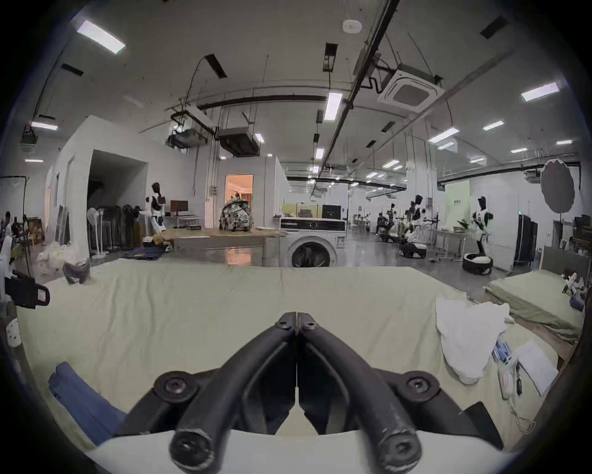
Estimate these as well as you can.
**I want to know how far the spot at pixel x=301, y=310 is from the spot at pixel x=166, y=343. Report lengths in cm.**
41 cm

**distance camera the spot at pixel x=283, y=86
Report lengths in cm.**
329 cm

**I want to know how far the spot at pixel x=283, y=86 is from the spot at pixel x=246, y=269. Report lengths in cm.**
458 cm

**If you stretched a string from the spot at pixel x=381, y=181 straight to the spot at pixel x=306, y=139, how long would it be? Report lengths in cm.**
408 cm

